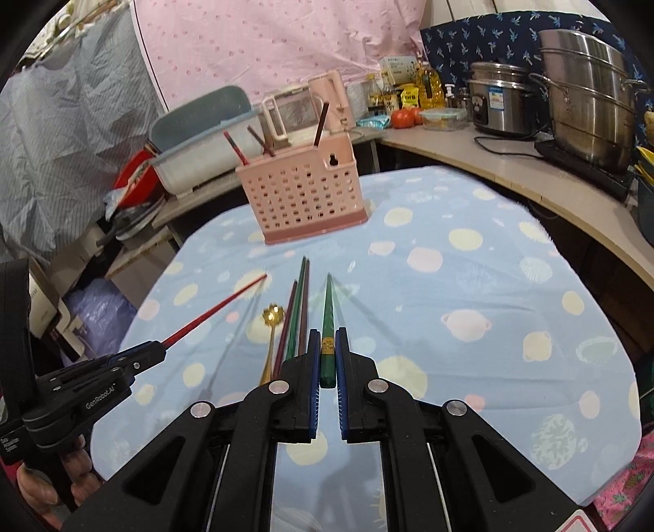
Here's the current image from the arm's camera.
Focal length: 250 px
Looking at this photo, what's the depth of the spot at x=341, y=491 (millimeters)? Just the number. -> 138
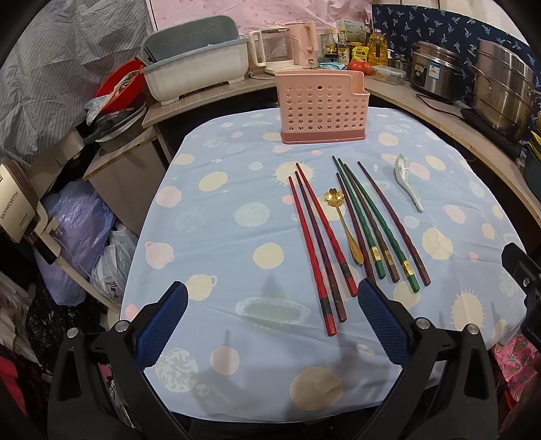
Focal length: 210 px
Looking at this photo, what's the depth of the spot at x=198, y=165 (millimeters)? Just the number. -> 390
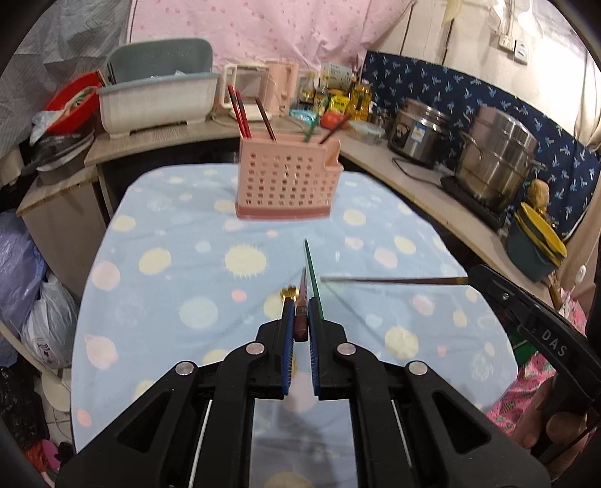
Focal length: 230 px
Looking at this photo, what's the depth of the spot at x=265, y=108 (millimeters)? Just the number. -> 841
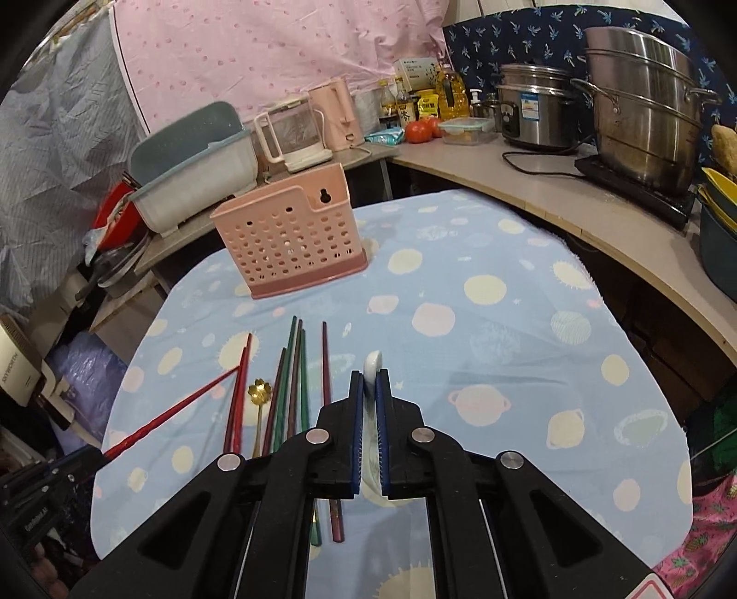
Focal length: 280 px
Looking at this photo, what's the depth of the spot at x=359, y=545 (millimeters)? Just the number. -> 156
